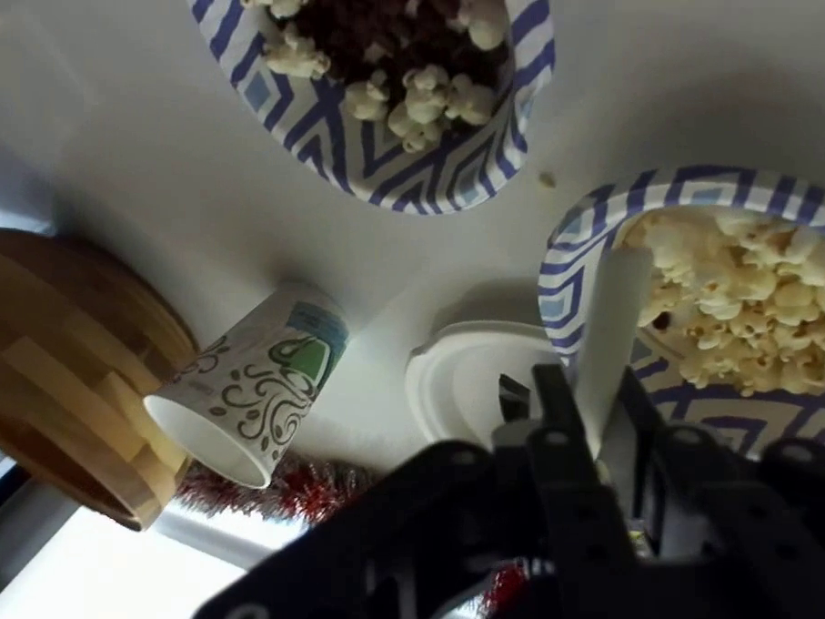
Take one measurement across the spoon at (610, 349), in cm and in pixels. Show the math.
Real size ~ 1.1 cm
Opposite edges: (583, 341), (631, 356)
Size in pixels = sqrt((631 - 583)**2 + (356 - 341)**2) = 50 px
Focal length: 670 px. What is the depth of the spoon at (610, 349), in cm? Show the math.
Distance from the camera = focal length * real size / size in pixels = 670 * 1.1 / 50 = 14.7 cm
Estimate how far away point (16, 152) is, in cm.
53.0
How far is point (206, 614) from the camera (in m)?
0.085
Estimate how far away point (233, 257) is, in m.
0.479
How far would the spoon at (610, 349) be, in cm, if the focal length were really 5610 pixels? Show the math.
Distance from the camera = focal length * real size / size in pixels = 5610 * 1.1 / 50 = 123.4 cm
